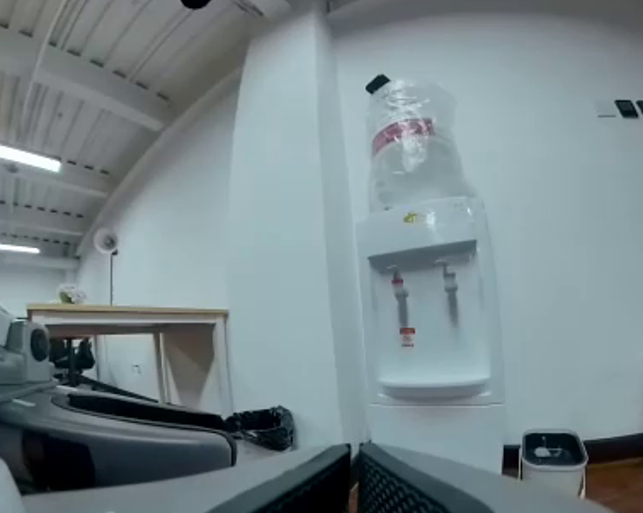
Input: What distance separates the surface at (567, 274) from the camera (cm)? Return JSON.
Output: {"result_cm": 61.5}
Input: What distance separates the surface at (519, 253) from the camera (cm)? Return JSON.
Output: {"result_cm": 71.8}
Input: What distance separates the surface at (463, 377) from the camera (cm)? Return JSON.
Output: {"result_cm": 40.6}
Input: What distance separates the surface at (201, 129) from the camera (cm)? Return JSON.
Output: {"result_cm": 199.4}
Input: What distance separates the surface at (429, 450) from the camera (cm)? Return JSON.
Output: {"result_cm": 39.2}
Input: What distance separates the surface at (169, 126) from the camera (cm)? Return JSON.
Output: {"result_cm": 235.8}
